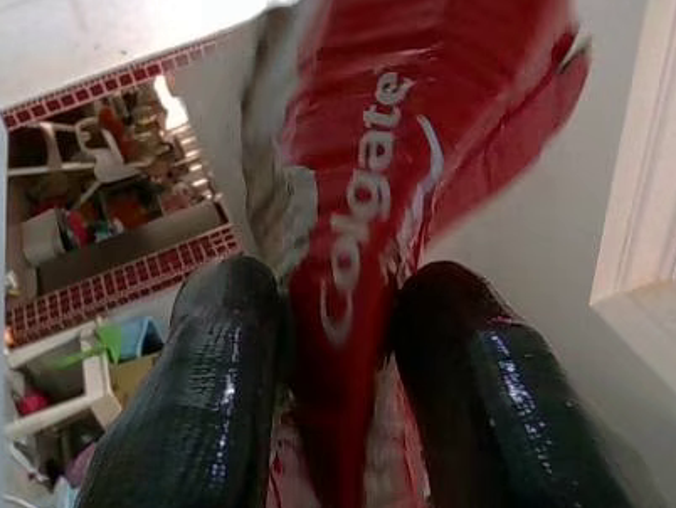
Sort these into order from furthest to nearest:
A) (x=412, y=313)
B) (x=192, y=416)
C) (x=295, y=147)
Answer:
1. (x=295, y=147)
2. (x=412, y=313)
3. (x=192, y=416)

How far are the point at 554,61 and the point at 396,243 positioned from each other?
48mm

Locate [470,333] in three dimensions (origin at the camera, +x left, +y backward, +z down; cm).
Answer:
(-1.5, -7.9, 0.9)

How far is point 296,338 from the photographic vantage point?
0.095 m

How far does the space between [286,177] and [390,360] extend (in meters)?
0.037

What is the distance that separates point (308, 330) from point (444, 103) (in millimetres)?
44

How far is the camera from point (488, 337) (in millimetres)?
77

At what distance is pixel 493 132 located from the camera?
116mm

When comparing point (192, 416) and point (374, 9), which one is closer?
point (192, 416)

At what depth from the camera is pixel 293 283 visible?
99 millimetres

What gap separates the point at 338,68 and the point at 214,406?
0.244 ft

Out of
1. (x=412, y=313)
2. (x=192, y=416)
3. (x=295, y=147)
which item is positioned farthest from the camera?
(x=295, y=147)

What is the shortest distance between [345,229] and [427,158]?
0.060 feet

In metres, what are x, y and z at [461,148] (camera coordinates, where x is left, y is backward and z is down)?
(-0.020, -0.111, -0.017)

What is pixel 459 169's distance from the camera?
112 mm

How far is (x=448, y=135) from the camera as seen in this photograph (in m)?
0.110

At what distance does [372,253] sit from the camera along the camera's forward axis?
0.098 m

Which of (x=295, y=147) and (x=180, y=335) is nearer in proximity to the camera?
(x=180, y=335)

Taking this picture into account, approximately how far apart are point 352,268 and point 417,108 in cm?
3.1

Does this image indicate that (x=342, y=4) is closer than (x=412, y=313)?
No

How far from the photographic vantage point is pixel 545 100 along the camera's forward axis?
0.124 meters

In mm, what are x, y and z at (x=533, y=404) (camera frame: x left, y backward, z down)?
(-19, -68, 14)

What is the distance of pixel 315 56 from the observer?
0.406 ft
